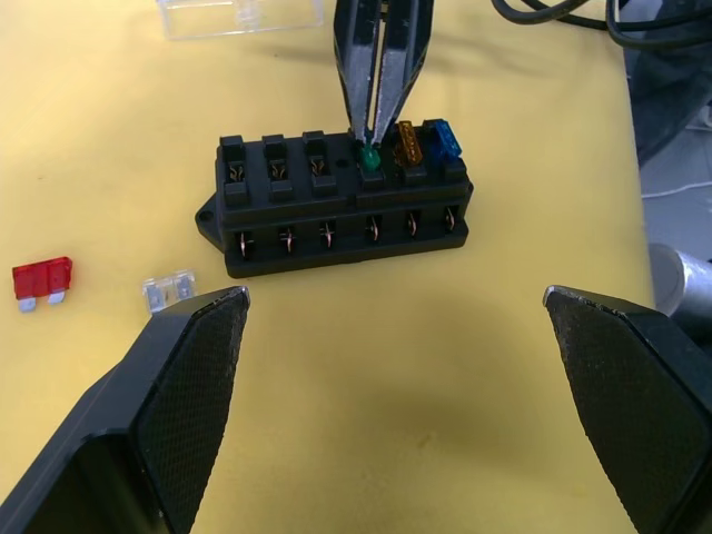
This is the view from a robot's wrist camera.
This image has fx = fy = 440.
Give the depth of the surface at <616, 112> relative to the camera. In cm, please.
Roughly 23.7 cm.

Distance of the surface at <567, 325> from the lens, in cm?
Roughly 9.4 cm.

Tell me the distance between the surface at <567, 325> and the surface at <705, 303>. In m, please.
Roughly 0.323 m.

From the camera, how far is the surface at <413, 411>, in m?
Roughly 0.140 m.

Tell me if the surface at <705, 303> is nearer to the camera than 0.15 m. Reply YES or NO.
NO.

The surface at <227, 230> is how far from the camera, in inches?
Roughly 6.0 in.

